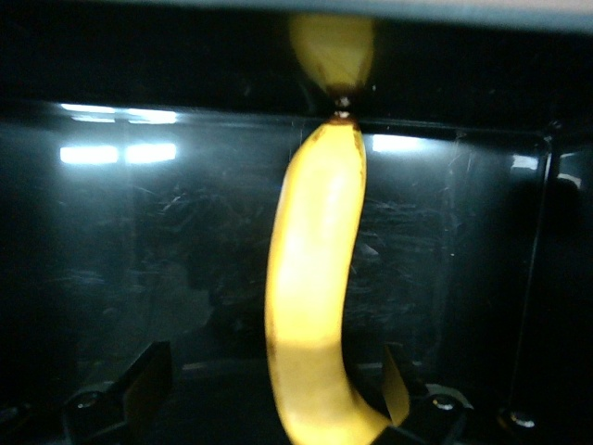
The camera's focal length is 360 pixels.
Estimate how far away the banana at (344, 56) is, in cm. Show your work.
Real size ≈ 2.2 cm
Edges: (296, 54), (372, 58)
Size in the image = √((372 - 296)² + (58 - 54)²) = 76 px
Depth = focal length · real size / size in the image = 360 · 2.2 / 76 = 10.4 cm
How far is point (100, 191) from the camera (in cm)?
17.9
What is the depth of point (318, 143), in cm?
14.6
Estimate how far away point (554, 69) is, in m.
0.103
